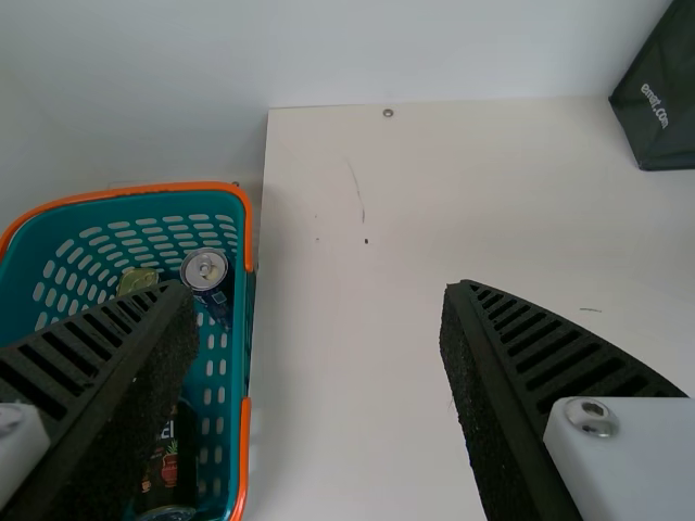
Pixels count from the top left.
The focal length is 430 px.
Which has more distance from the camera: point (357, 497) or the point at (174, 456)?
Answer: The point at (174, 456) sits farther back.
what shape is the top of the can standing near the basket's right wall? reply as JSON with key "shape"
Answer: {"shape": "round"}
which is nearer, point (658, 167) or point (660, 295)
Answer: Point (660, 295) is closer.
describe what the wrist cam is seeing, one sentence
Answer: A two-fingered gripper with dark ribbed fingers hangs over a white surface, with a teal and orange basket containing drink cans on the left and part of a dark bag or box at the top right.
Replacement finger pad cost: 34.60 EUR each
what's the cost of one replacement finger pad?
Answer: One replacement finger pad costs 34.60 EUR.
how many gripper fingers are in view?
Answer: There are two gripper fingers in view.
